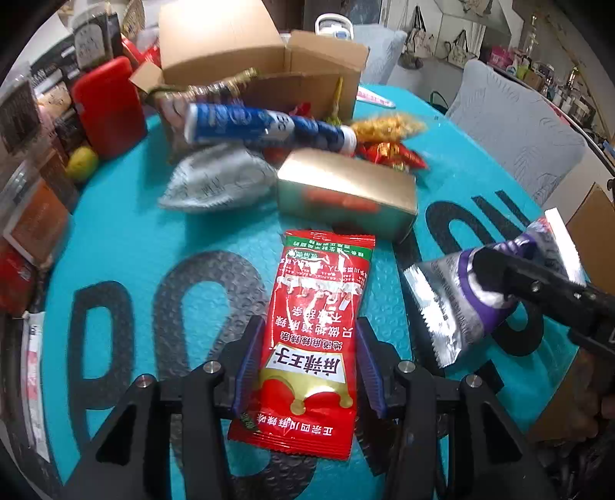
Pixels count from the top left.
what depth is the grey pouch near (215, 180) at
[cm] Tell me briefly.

Estimated at 14.4 cm.

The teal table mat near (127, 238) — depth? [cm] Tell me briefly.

Close to 16.6 cm.

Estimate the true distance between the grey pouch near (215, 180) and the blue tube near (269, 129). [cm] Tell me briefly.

About 5.4 cm.

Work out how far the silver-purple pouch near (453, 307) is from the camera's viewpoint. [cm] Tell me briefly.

About 10.7 cm.

